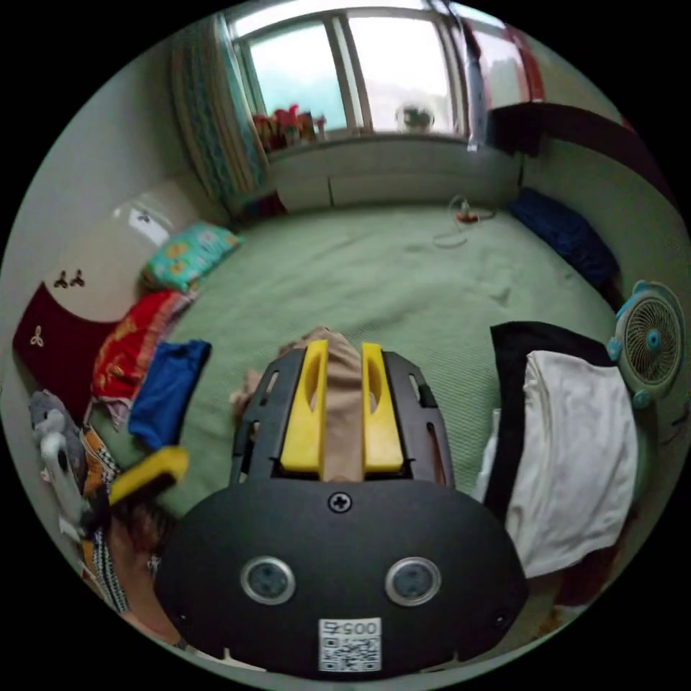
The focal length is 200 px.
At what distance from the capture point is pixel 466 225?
748mm

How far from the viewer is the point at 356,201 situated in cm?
114.2

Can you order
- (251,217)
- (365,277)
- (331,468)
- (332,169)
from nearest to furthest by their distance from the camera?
(331,468) < (365,277) < (332,169) < (251,217)

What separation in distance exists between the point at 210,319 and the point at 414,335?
0.648 meters

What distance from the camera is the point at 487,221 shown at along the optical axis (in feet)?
2.528

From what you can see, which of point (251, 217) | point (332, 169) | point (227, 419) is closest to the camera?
point (227, 419)

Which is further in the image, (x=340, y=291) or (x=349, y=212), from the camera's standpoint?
(x=349, y=212)

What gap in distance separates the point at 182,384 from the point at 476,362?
676 millimetres

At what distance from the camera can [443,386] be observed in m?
0.340

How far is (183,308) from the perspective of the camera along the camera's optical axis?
0.673 metres

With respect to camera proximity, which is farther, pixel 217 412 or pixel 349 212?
pixel 349 212

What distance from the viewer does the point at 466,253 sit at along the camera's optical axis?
59.8cm

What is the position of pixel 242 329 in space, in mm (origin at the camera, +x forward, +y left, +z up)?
(522, 295, 61)

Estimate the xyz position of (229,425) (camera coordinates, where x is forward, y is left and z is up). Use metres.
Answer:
(0.365, 0.249, -0.155)

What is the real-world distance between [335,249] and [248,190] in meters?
1.099

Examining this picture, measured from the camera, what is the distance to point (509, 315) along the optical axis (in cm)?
40.4

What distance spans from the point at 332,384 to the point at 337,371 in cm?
2.7

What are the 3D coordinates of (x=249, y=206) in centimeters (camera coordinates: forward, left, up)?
(120.0, 75.0, 109.5)

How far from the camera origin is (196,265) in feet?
2.553

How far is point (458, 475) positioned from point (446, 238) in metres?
0.808

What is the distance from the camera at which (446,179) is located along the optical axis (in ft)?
2.959

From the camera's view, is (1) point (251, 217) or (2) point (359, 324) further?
(1) point (251, 217)

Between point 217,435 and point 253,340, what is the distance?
0.248 m
